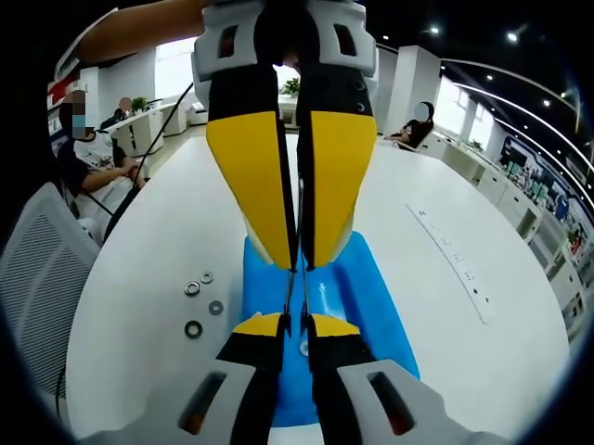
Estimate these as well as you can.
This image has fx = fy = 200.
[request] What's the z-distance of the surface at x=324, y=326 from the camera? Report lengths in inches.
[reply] 3 inches.
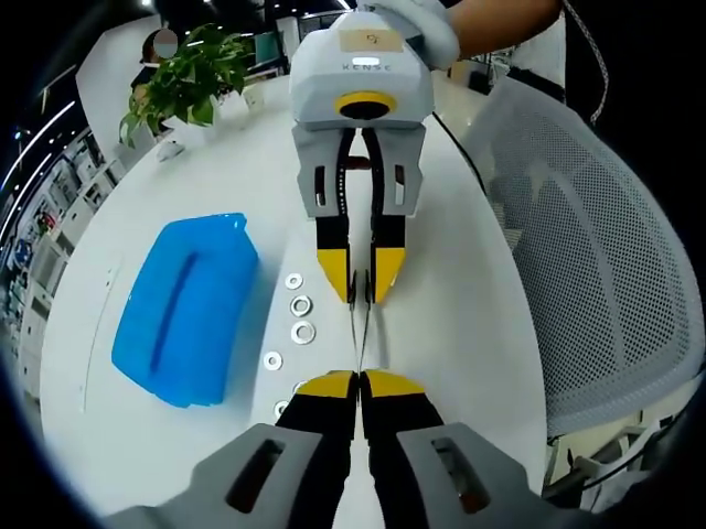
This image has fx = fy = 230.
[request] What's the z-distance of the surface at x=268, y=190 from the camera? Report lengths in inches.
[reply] 12 inches.
